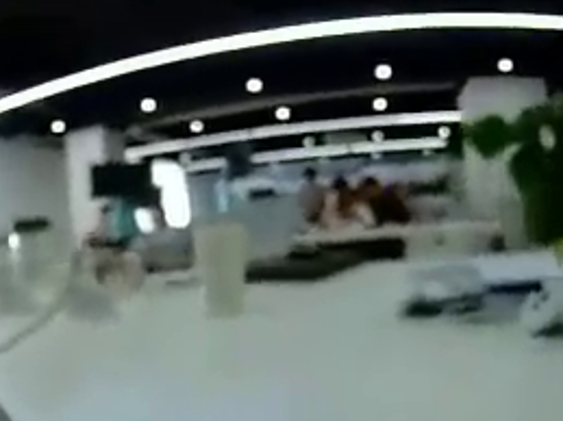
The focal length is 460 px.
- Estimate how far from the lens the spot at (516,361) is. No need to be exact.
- 34 cm
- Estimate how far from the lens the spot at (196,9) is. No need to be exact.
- 386 cm
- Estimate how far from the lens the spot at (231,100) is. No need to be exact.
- 573 cm
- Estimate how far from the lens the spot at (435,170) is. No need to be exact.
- 544 cm
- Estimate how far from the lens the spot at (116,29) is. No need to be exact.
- 397 cm
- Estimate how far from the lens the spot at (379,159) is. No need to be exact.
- 557 cm
